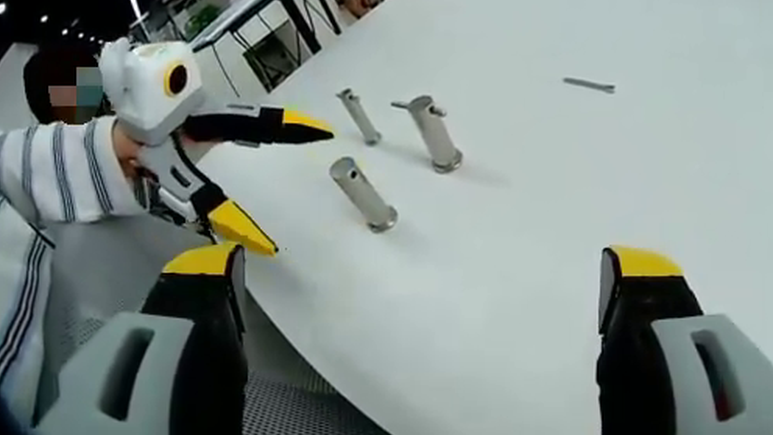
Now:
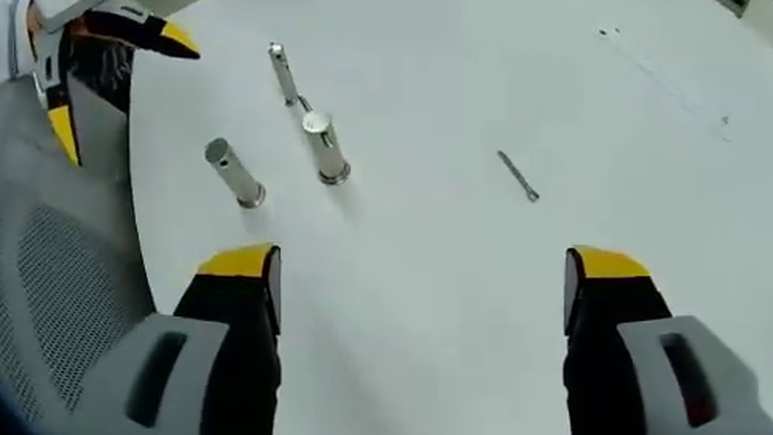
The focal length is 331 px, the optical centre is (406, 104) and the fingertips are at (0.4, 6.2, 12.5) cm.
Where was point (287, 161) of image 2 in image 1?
[400, 178]
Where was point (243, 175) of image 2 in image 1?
[371, 194]
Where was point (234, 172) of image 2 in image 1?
[363, 188]
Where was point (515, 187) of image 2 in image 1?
[592, 92]
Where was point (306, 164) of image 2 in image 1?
[419, 171]
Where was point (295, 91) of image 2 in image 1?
[373, 129]
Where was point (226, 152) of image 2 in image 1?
[353, 165]
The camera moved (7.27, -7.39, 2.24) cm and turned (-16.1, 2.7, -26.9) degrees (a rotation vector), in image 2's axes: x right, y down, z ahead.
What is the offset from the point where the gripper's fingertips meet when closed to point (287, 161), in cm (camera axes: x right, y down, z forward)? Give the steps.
In image 1: (400, 178)
Lens distortion: small
Without the rotation = (400, 178) rotated by (16.1, -2.7, 26.9) degrees = (374, 73)
Shift in y = 73 - 161 = -88 px
Pixels from centre = 73 - 104 = -31 px
Depth = (focal length · move down - pixels from centre · move ahead) / shift = (331 · (-7.39) - (-31) · 2.24) / (-88) = (-2446.09 - (-69.44)) / (-88) = -2376.65 / (-88) = 27.0 cm
Right of the camera ≈ -10.2 cm
Down from the camera ≈ 4.9 cm
From the fingertips = (right, down, depth) - fingertips = (-10.2, 4.9, 27.0) - (0.4, 6.2, 12.5) = (-10.6, -1.3, 14.5) cm
Between the fingers? no
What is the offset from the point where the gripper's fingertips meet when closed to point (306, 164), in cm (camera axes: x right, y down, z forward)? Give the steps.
In image 1: (419, 171)
Lens distortion: small
Without the rotation = (419, 171) rotated by (16.1, -2.7, 26.9) degrees = (394, 75)
Shift in y = 75 - 164 = -89 px
Pixels from centre = 75 - 104 = -29 px
Depth = (focal length · move down - pixels from centre · move ahead) / shift = (331 · (-7.39) - (-29) · 2.24) / (-89) = (-2446.09 - (-64.96)) / (-89) = -2381.13 / (-89) = 26.8 cm
Right of the camera ≈ -8.4 cm
Down from the camera ≈ 5.0 cm
From the fingertips = (right, down, depth) - fingertips = (-8.4, 5.0, 26.8) - (0.4, 6.2, 12.5) = (-8.8, -1.2, 14.3) cm
Between the fingers? no
